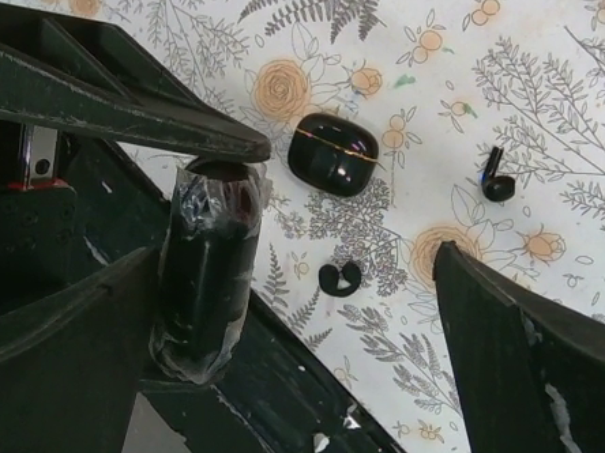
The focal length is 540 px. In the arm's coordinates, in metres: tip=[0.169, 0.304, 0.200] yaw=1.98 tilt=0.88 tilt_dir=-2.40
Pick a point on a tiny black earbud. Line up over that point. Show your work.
Tiny black earbud: at (327, 274)
Spot straight below the gripper: (416, 206)
Gap right in the image ≈ -0.054 m
Gap up in the image ≈ -0.043 m
Image right, in the arm's axes = (cos(yaw), sin(yaw)) = (cos(1.98), sin(1.98)) = (-0.398, 0.917)
Image up, in the arm's axes = (-sin(yaw), cos(yaw)) = (-0.917, -0.398)
Move = gap right × image right + gap up × image up = -0.054 × (-0.398, 0.917) + (-0.043) × (-0.917, -0.398) = (0.061, -0.032) m
Target = tip + move = (0.169, 0.304) + (0.061, -0.032) = (0.230, 0.272) m
Distance to move = √(0.061² + (-0.032)²) = 0.069 m
Lined up already (within 0.02 m)? 0.069 ≥ 0.02, so no
